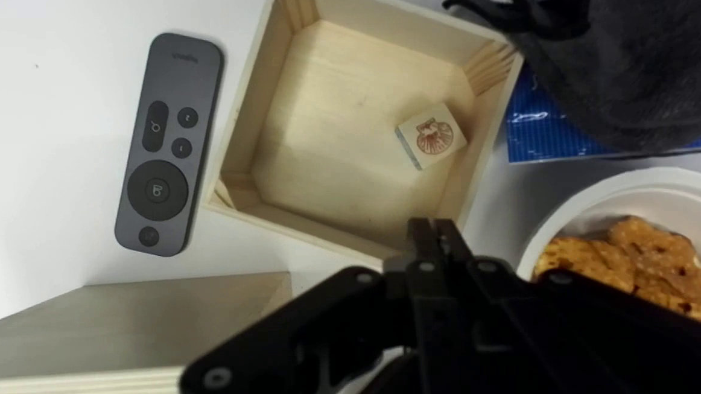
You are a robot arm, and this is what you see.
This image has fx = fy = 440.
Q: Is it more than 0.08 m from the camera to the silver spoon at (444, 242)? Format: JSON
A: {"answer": true}
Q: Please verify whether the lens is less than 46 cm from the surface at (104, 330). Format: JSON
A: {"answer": true}
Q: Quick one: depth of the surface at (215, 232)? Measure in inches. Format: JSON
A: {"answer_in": 11.3}
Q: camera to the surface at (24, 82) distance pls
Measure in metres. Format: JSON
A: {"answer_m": 0.285}
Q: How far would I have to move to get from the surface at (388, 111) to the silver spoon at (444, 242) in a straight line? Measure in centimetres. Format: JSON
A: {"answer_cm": 15.1}
